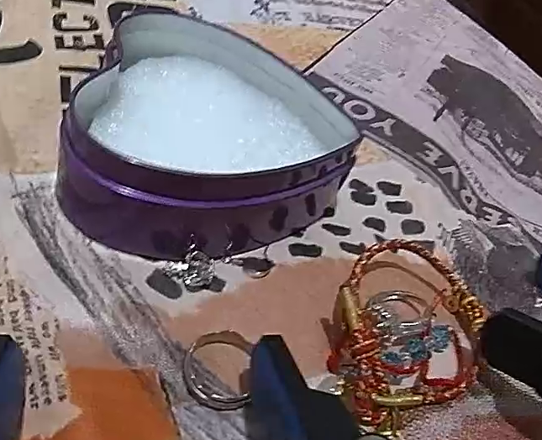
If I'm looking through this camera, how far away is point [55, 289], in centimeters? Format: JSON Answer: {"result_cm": 13.3}
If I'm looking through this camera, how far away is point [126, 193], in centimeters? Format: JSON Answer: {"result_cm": 13.6}
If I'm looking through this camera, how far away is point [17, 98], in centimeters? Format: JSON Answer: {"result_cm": 17.6}
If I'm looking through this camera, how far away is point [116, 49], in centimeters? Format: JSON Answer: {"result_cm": 17.1}
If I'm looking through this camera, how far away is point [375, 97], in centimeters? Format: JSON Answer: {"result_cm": 25.7}
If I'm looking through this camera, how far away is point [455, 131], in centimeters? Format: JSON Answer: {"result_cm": 26.1}
